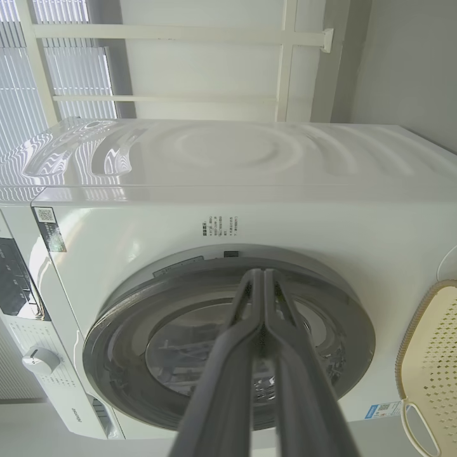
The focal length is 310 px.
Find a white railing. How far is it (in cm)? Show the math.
Position in the image: (284, 37)
Edges: (29, 62), (291, 62)
Size in pixels = 291 - 29 = 262 px
Real size ≈ 97.6 cm
Distance = focal length · real size / size in pixels = 310 · 97.6 / 262 = 115.5 cm
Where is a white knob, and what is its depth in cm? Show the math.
Position in the image: (39, 360)
Edges: (28, 351), (52, 370)
Size in pixels = √((52 - 28)² + (370 - 351)²) = 31 px
Real size ≈ 5.6 cm
Distance = focal length · real size / size in pixels = 310 · 5.6 / 31 = 56.0 cm
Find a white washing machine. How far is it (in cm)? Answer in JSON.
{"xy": [115, 224], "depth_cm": 41.2}
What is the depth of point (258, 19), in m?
1.15
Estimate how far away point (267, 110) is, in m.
1.35
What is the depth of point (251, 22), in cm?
115.3
